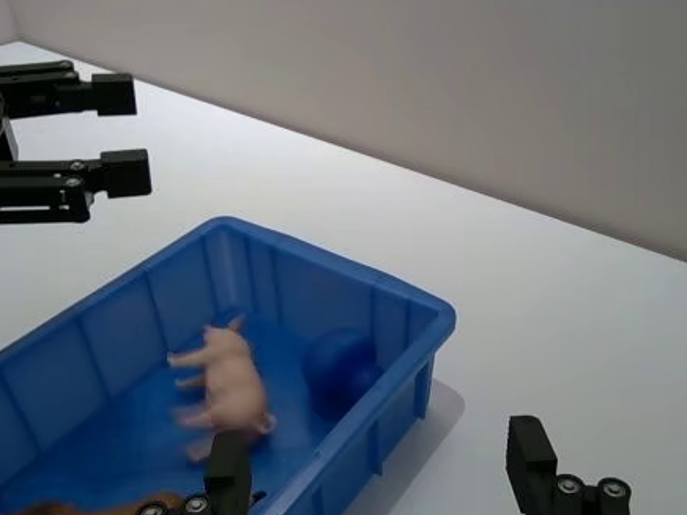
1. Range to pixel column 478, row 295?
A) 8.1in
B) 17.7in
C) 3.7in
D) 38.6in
B
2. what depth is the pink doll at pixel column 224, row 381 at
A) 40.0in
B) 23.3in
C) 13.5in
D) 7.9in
C
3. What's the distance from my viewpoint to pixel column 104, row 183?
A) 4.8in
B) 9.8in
B
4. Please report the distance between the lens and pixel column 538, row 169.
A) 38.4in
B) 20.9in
B
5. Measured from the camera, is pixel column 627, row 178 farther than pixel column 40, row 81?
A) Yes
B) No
A
